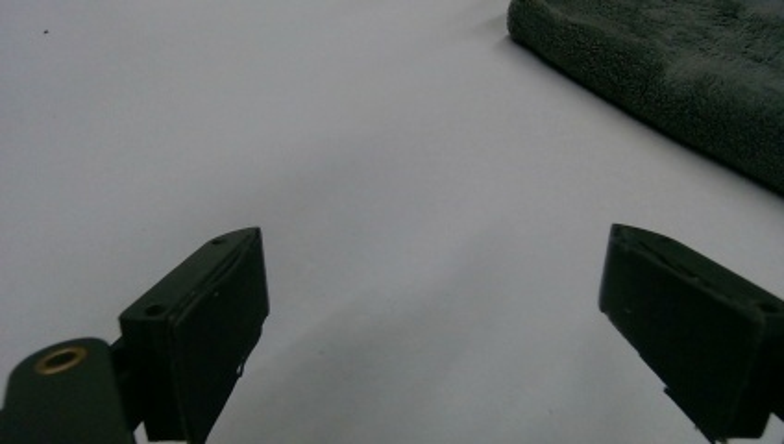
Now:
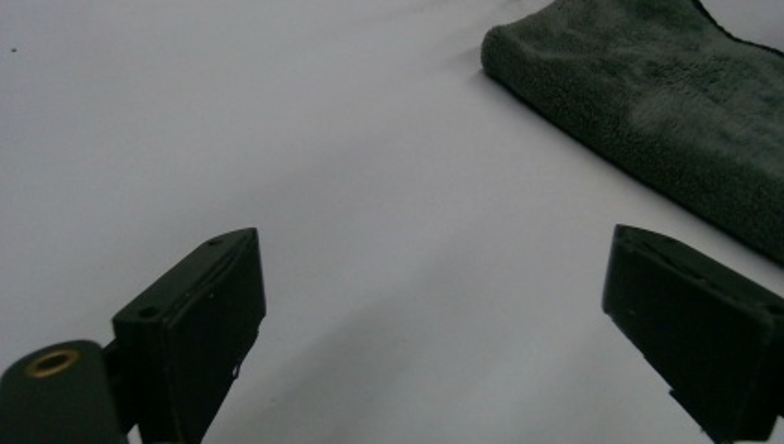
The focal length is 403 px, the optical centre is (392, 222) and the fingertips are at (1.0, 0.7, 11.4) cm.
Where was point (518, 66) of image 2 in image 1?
[545, 30]
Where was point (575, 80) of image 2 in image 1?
[604, 41]
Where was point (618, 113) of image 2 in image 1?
[648, 74]
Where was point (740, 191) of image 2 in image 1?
[774, 154]
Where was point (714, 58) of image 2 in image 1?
[753, 19]
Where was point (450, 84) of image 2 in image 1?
[474, 53]
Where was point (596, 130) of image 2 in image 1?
[624, 95]
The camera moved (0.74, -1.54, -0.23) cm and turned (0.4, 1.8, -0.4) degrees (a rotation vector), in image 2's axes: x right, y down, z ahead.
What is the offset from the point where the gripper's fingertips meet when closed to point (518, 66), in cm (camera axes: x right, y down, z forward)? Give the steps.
In image 1: (545, 30)
Lens distortion: small
Without the rotation = (545, 30) rotated by (-0.4, -1.8, 0.4) degrees = (532, 37)
Disparity in y = 37 − 66 = -29 px
Pixels from centre = 37 − 222 = -185 px
Depth = (focal length × move down − pixels from centre × move ahead) / disparity = (403 × (-1.54) − (-185) × (-0.23)) / (-29) = (-620.62 − 42.55) / (-29) = -663.17 / (-29) = 22.9 cm
Right of the camera = (x − centre x) × depth / focal length = (518 − 392) × 22.9 / 403 = 7.2 cm
Down from the camera = (y − centre y) × depth / focal length = (66 − 222) × 22.9 / 403 = -8.9 cm
From the fingertips = (right, down, depth) − fingertips = (7.2, -8.9, 22.9) − (1.0, 0.7, 11.4) = (6.2, -9.6, 11.5) cm
Between the fingers? no
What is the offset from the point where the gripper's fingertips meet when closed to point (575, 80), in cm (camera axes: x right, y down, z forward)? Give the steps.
In image 1: (604, 41)
Lens distortion: small
Without the rotation = (604, 41) rotated by (-0.4, -1.8, 0.4) degrees = (589, 49)
Disparity in y = 49 − 80 = -31 px
Pixels from centre = 49 − 222 = -173 px
Depth = (focal length × move down − pixels from centre × move ahead) / disparity = (403 × (-1.54) − (-173) × (-0.23)) / (-31) = (-620.62 − 39.79) / (-31) = -660.41 / (-31) = 21.3 cm
Right of the camera ≈ 9.8 cm
Down from the camera ≈ -7.6 cm
From the fingertips = (right, down, depth) − fingertips = (9.8, -7.6, 21.3) − (1.0, 0.7, 11.4) = (8.8, -8.3, 9.9) cm
Between the fingers? no
